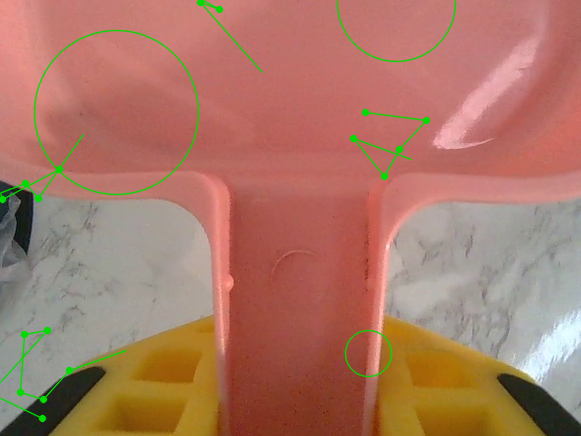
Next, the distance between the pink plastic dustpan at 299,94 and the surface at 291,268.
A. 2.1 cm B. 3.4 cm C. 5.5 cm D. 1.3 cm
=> C
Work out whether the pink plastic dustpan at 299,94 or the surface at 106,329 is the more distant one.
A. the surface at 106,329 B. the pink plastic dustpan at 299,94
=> A
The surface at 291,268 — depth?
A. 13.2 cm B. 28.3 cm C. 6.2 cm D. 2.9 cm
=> C
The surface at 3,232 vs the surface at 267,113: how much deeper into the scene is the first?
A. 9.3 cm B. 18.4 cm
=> B
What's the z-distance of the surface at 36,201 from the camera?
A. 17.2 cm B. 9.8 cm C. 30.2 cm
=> C
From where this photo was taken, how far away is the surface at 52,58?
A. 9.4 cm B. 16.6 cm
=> A
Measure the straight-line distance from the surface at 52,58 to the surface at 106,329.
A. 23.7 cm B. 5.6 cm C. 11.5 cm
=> A
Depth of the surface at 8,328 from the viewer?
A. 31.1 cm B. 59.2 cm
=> A
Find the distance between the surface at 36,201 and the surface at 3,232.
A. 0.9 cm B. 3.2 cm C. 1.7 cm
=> B
